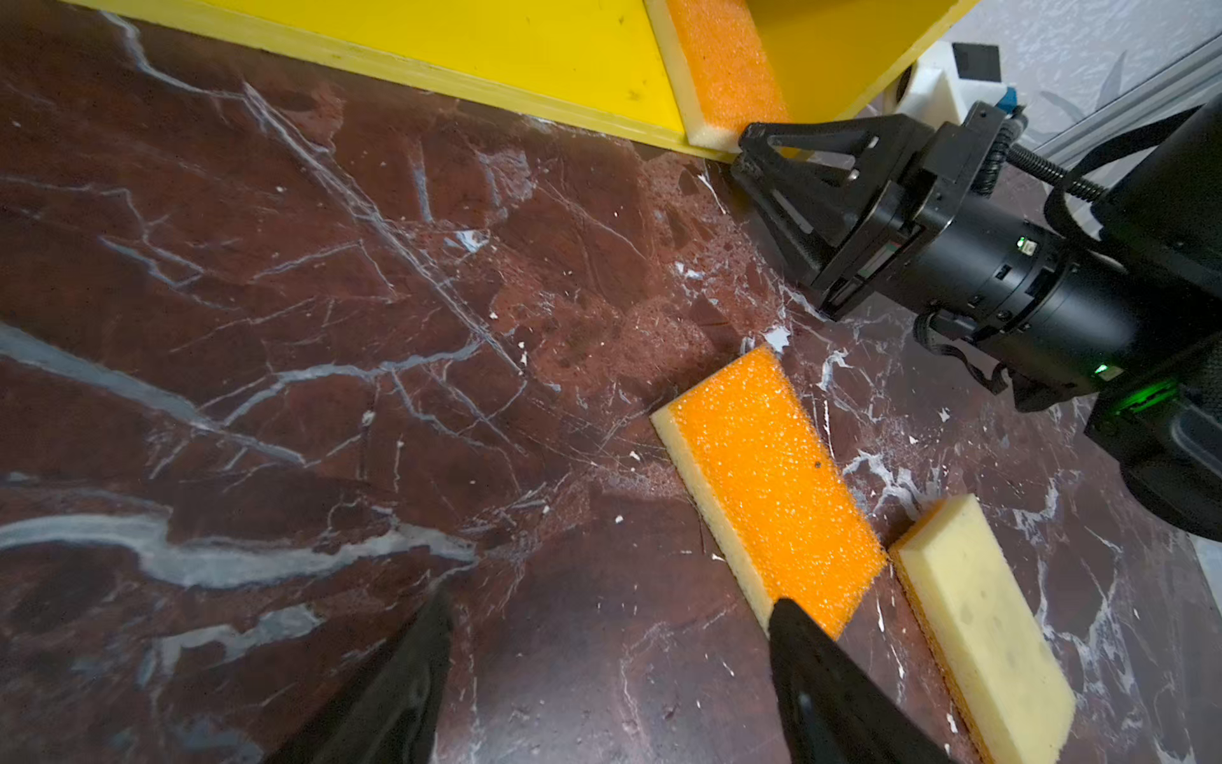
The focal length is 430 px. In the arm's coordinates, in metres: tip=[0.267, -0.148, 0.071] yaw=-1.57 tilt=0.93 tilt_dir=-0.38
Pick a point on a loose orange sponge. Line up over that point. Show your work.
Loose orange sponge: at (767, 483)
Where the gripper would land: (520, 605)
Error right in the image ≈ 0.103 m
Error up in the image ≈ 0.043 m
Image right, in the arm's axes = (cos(yaw), sin(yaw)) = (cos(-1.57), sin(-1.57)) = (0.001, -1.000)
Image up, in the arm's axes = (-sin(yaw), cos(yaw)) = (1.000, 0.001)
Move = error right × image right + error up × image up = 0.103 × (0.001, -1.000) + 0.043 × (1.000, 0.001) = (0.043, -0.103) m
New position = tip + move = (0.267, -0.148) + (0.043, -0.103) = (0.310, -0.251) m
Distance to move = √(0.043² + (-0.103)²) = 0.112 m
Already lined up (within 0.02 m)? 0.112 ≥ 0.02, so no
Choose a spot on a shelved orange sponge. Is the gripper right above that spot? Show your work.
Shelved orange sponge: at (724, 66)
Where the gripper would land: (520, 605)
Error right in the image ≈ 0.088 m
Error up in the image ≈ 0.259 m
Image right, in the arm's axes = (cos(yaw), sin(yaw)) = (cos(-1.57), sin(-1.57)) = (0.001, -1.000)
Image up, in the arm's axes = (-sin(yaw), cos(yaw)) = (1.000, 0.001)
Move = error right × image right + error up × image up = 0.088 × (0.001, -1.000) + 0.259 × (1.000, 0.001) = (0.259, -0.088) m
New position = tip + move = (0.267, -0.148) + (0.259, -0.088) = (0.526, -0.236) m
Distance to move = √(0.259² + (-0.088)²) = 0.274 m
Lined up (within 0.02 m)? 0.274 ≥ 0.02, so no
